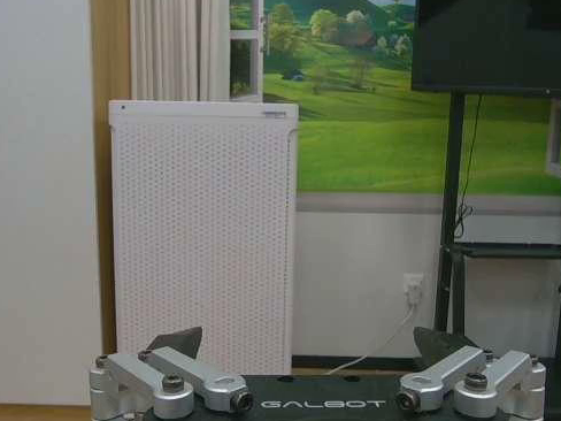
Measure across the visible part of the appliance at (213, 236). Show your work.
Actual size: about 54.8 cm
Endpoints: (114, 234), (294, 239)
Size in pixels = sqrt((294 - 114)^2 + (239 - 234)^2) = 180 px
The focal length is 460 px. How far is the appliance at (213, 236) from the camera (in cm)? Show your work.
Depth = focal length * actual size / size in pixels = 460 * 54.8 / 180 = 140.0 cm
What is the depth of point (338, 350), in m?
1.991
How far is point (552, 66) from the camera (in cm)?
155.7
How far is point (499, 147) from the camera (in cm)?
184.0
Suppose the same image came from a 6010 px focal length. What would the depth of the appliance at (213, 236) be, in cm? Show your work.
Depth = focal length * actual size / size in pixels = 6010 * 54.8 / 180 = 1829.7 cm
